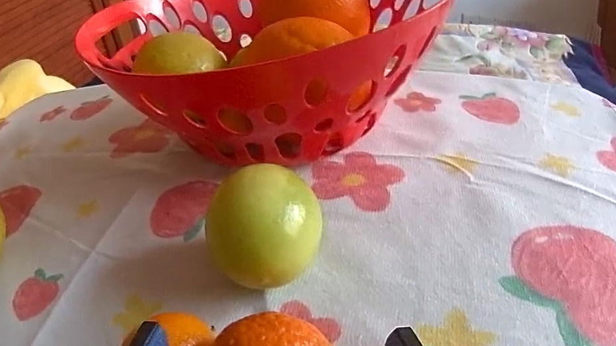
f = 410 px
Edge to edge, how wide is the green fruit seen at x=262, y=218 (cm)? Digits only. 5.1
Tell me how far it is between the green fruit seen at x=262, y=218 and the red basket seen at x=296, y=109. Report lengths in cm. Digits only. 5.9
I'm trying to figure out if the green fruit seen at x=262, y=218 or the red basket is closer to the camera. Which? green fruit
